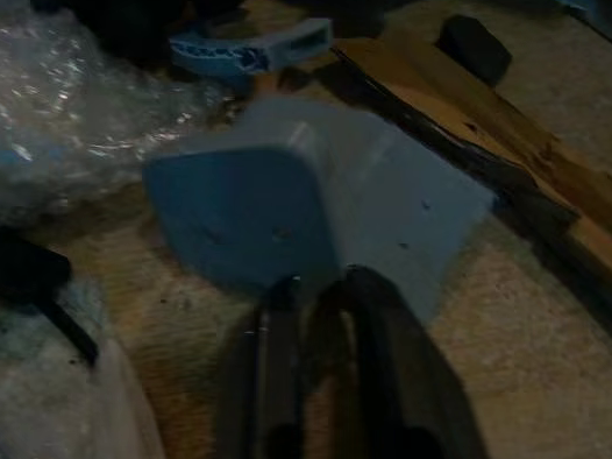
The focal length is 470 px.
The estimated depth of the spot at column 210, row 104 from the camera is 14.8 cm.
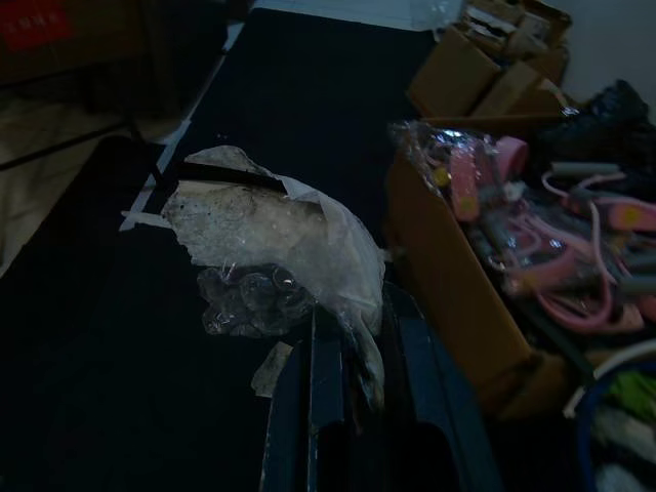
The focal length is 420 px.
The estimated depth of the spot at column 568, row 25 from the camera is 116.0 cm.
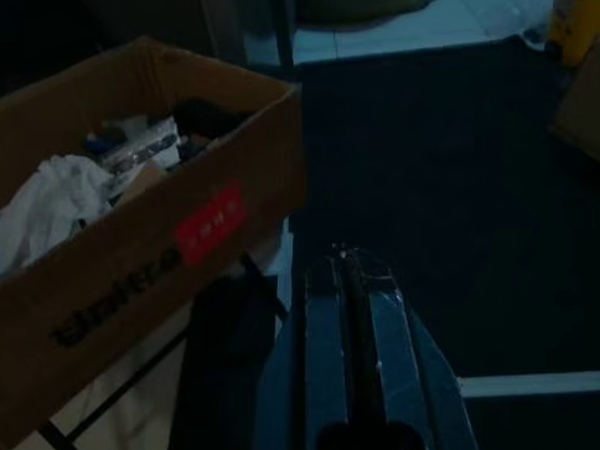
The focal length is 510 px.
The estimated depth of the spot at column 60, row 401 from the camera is 51.4 cm.
